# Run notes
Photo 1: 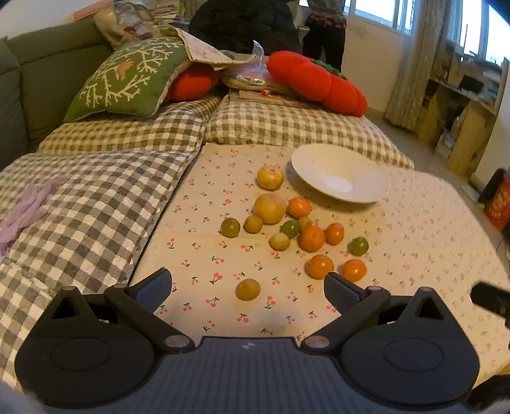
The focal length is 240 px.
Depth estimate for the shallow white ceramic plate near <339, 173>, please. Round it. 20 inches
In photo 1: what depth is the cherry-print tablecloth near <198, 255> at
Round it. 13 inches
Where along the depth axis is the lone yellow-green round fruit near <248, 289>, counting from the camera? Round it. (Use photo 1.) 11 inches
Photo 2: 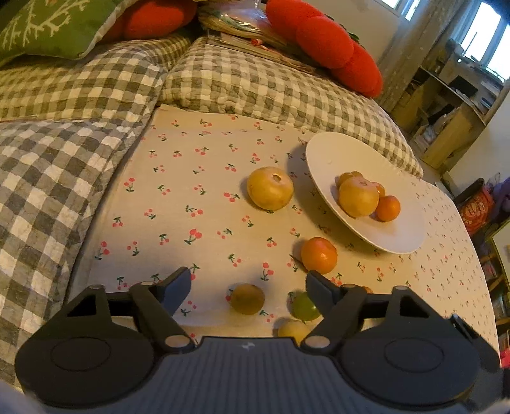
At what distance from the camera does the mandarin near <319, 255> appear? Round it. 9 inches
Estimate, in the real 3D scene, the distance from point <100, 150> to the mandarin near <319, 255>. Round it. 9 inches
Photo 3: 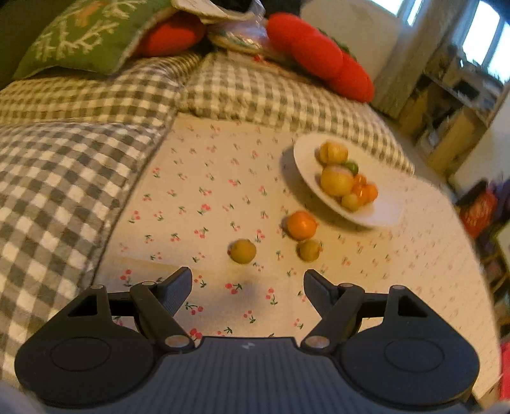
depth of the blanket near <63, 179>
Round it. 8 inches
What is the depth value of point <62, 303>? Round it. 6 inches
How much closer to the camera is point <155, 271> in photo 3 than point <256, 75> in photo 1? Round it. 19 inches
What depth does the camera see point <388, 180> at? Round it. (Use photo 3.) 15 inches
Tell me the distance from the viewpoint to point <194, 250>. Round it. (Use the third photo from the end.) 13 inches
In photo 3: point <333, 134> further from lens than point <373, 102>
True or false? false
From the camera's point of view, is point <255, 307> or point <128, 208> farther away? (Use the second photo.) point <128, 208>
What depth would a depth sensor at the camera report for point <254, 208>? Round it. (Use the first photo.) 15 inches
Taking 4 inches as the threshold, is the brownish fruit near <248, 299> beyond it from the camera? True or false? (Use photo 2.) true
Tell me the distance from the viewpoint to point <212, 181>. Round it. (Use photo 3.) 13 inches
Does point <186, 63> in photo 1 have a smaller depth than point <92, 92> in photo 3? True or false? false
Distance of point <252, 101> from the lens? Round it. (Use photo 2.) 14 inches
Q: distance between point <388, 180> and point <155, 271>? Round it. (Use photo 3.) 16 inches
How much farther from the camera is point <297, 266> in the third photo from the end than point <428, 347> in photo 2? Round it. 11 inches
